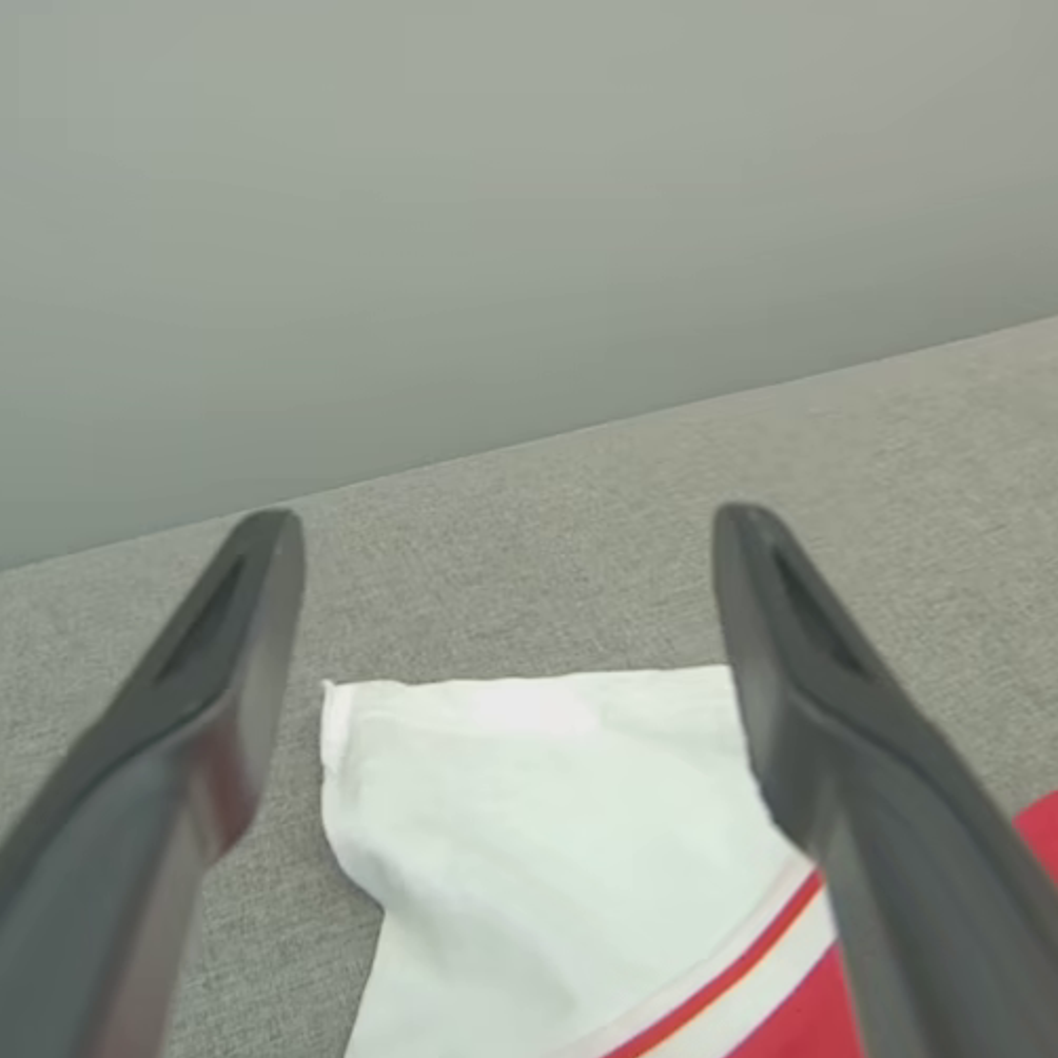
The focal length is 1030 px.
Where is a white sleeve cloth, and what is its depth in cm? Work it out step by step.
Position in the image: (551, 833)
Opposite edges: (376, 899), (778, 880)
Size in the image = √((778 - 376)² + (899 - 880)²) = 402 px
Actual size ≈ 8.9 cm
Depth = focal length · actual size / size in the image = 1030 · 8.9 / 402 = 22.8 cm
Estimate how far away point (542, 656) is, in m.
0.283
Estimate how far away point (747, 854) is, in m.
0.231
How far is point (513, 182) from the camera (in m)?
0.494
